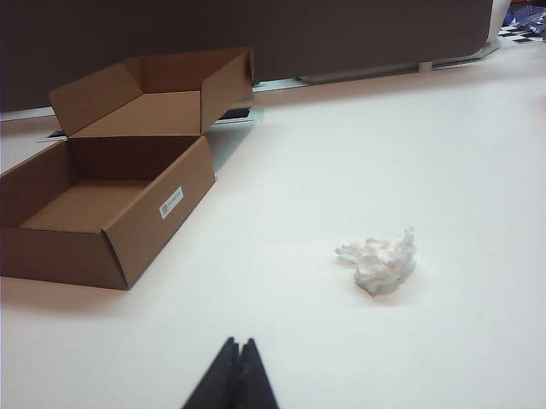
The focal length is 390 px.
[request] To close the horizontal gap between the paper ball seen at (381, 263) and the gripper by moving only the paper ball seen at (381, 263), should it be shifted left or right?
[reply] left
[request] Looking through the wrist camera, on which side of the gripper would you not find the paper ball seen at (381, 263): left or right?
[reply] left
